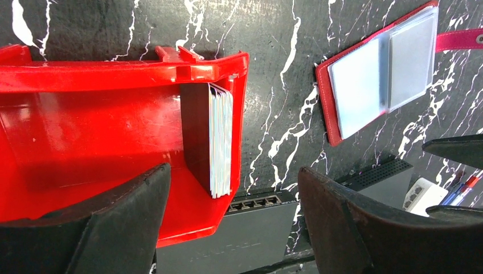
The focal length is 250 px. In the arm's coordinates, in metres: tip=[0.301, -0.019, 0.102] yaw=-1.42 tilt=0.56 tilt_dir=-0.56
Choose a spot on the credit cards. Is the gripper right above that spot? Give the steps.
Credit cards: at (220, 138)
Spot straight below the gripper: (217, 146)
Gap right in the image ≈ 0.003 m
Gap up in the image ≈ 0.006 m
Image right, in the arm's axes = (cos(yaw), sin(yaw)) = (cos(-1.42), sin(-1.42)) = (0.150, -0.989)
Image up, in the arm's axes = (-sin(yaw), cos(yaw)) = (0.989, 0.150)
Move = gap right * image right + gap up * image up = 0.003 * (0.150, -0.989) + 0.006 * (0.989, 0.150) = (0.006, -0.002) m
New position = tip + move = (0.301, -0.019) + (0.006, -0.002) = (0.307, -0.021) m
Length of the move = sqrt(0.006^2 + (-0.002)^2) = 0.006 m
Lined up (within 0.02 m)? 0.006 < 0.02, so yes
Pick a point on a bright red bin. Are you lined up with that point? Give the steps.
Bright red bin: at (85, 137)
Spot straight below the gripper: (217, 146)
Gap right in the image ≈ -0.090 m
Gap up in the image ≈ -0.002 m
Image right, in the arm's axes = (cos(yaw), sin(yaw)) = (cos(-1.42), sin(-1.42)) = (0.150, -0.989)
Image up, in the arm's axes = (-sin(yaw), cos(yaw)) = (0.989, 0.150)
Move = gap right * image right + gap up * image up = -0.090 * (0.150, -0.989) + (-0.002) * (0.989, 0.150) = (-0.015, 0.089) m
New position = tip + move = (0.301, -0.019) + (-0.015, 0.089) = (0.286, 0.070) m
Length of the move = sqrt((-0.015)^2 + 0.089^2) = 0.090 m
Lined up (within 0.02 m)? 0.090 >= 0.02, so no
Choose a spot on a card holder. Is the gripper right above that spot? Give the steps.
Card holder: at (376, 74)
Spot straight below the gripper: (217, 146)
Gap right in the image ≈ 0.193 m
Gap up in the image ≈ 0.028 m
Image right, in the arm's axes = (cos(yaw), sin(yaw)) = (cos(-1.42), sin(-1.42)) = (0.150, -0.989)
Image up, in the arm's axes = (-sin(yaw), cos(yaw)) = (0.989, 0.150)
Move = gap right * image right + gap up * image up = 0.193 * (0.150, -0.989) + 0.028 * (0.989, 0.150) = (0.057, -0.187) m
New position = tip + move = (0.301, -0.019) + (0.057, -0.187) = (0.358, -0.206) m
Length of the move = sqrt(0.057^2 + (-0.187)^2) = 0.195 m
Lined up (within 0.02 m)? 0.195 >= 0.02, so no
